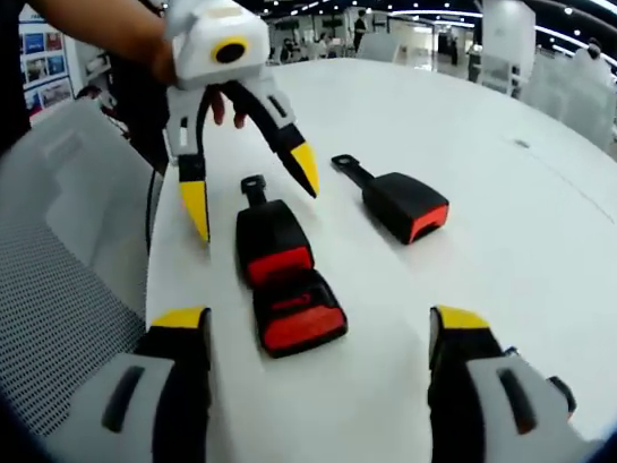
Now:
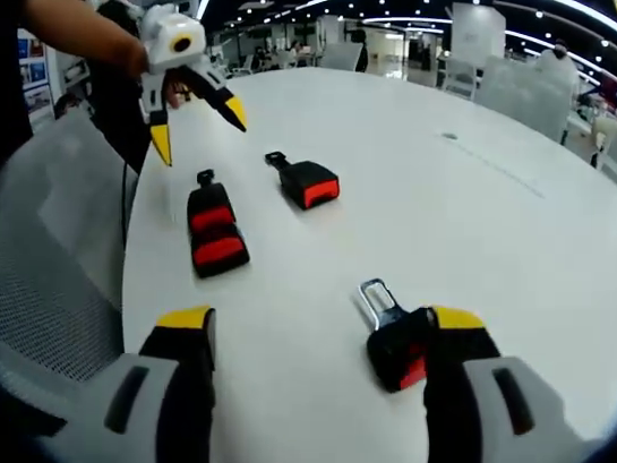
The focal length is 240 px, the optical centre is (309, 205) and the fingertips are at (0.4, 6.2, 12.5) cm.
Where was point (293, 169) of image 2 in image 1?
[383, 185]
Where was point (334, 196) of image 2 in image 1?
[441, 223]
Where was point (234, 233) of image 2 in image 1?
[325, 295]
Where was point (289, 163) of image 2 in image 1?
[370, 174]
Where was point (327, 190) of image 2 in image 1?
[436, 218]
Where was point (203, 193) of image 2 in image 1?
[257, 217]
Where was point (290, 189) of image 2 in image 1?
[384, 215]
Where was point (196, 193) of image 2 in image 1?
[246, 215]
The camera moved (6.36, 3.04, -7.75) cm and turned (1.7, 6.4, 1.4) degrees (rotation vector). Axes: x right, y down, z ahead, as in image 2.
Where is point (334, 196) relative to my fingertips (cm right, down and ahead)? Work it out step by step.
Match in image 1: (441, 223)
Lens distortion: too large to triangulate
Depth by eye ≈ 27.6 cm
Right of the camera = (x - centre x) * depth / focal length = (334 - 309) * 27.6 / 240 = 2.9 cm
Down from the camera = (y - centre y) * depth / focal length = (196 - 205) * 27.6 / 240 = -1.0 cm
From the fingertips = (right, down, depth) - fingertips = (2.9, -1.0, 27.6) - (0.4, 6.2, 12.5) = (2.5, -7.2, 15.1) cm
If I closed now, would that point be between the fingertips? no
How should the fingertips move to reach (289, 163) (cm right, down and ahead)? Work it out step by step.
Match in image 1: (370, 174)
Lens distortion: small
With the camera's turn undone = (370, 174) rotated by (-1.7, -6.4, -1.4) degrees = (341, 181)
Shift in x = 341 - 289 = 52 px
Pixels from centre = 341 - 309 = 32 px
Depth = (focal length * move right - pixels from centre * move ahead) / shift = (240 * 6.36 - 32 * (-7.75)) / 52 = (1526.4 - (-248)) / 52 = 1774.4 / 52 = 34.1 cm
Right of the camera ≈ -3.0 cm
Down from the camera ≈ -6.0 cm
From the fingertips = (right, down, depth) - fingertips = (-3.0, -6.0, 34.1) - (0.4, 6.2, 12.5) = (-3.4, -12.2, 21.6) cm
If I closed now, would that point be between the fingertips? no
